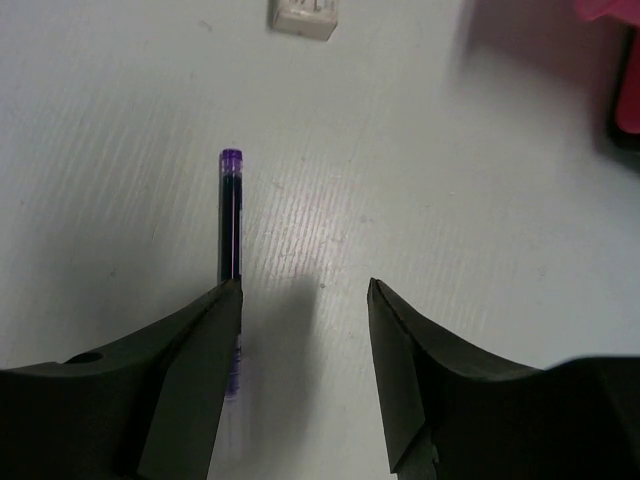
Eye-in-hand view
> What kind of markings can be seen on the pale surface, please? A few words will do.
Faint streaks and small scuffs
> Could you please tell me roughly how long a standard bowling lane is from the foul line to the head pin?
A standard bowling lane is 60 feet, or about 18.3 metres, from the foul line to the head pin.
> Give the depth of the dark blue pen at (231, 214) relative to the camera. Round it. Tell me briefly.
About 0.19m from the camera.
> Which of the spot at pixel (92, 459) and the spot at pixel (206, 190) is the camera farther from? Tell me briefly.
Farther: the spot at pixel (206, 190)
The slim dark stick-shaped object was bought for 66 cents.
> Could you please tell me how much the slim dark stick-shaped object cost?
The slim dark stick-shaped object cost 66 cents.
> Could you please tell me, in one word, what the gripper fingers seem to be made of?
Plastic
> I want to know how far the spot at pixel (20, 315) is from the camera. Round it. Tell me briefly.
Estimated at 0.16m.
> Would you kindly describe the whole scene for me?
Two black gripper fingers reach in from the bottom of the view over a pale surface. A slim, dark stick-shaped object with purple at its end lies near the left finger. A small whitish object is partly visible at the top, and something pink or red with a black edge sits at the upper right.
